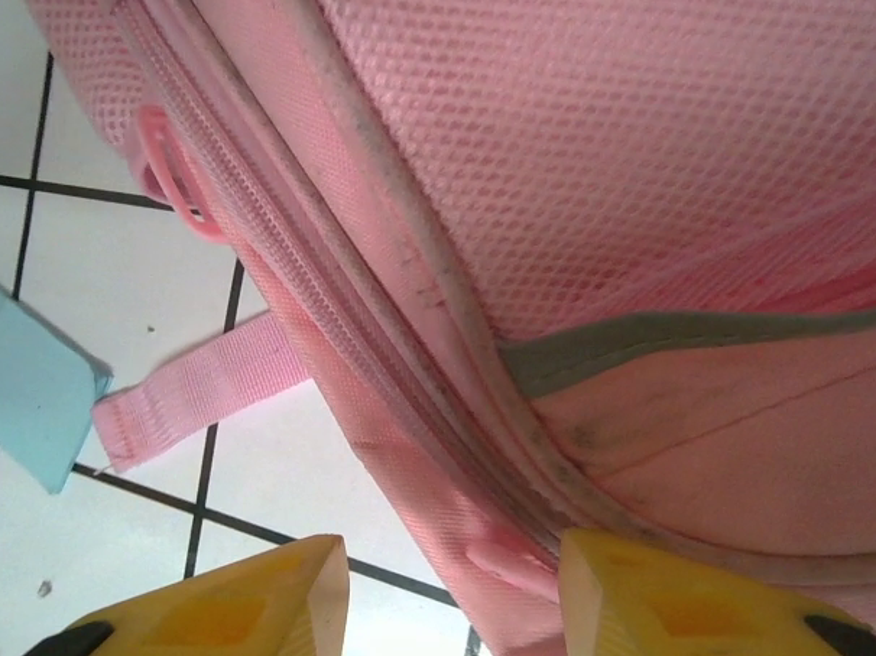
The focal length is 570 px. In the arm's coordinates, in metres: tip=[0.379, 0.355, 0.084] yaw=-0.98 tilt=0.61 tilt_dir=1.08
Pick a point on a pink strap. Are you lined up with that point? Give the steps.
Pink strap: at (194, 390)
Going straight down, the gripper lands at: (528, 491)
Error right in the image ≈ -0.112 m
Error up in the image ≈ 0.031 m
Image right, in the arm's axes = (cos(yaw), sin(yaw)) = (cos(-0.98), sin(-0.98)) = (0.557, -0.830)
Image up, in the arm's axes = (-sin(yaw), cos(yaw)) = (0.830, 0.557)
Move = error right · image right + error up · image up = -0.112 · (0.557, -0.830) + 0.031 · (0.830, 0.557) = (-0.037, 0.110) m
Goal = tip + move = (0.379, 0.355) + (-0.037, 0.110) = (0.342, 0.465) m
Length of the move = √((-0.037)² + 0.110²) = 0.116 m
Lined up (within 0.02 m)? 0.116 ≥ 0.02, so no
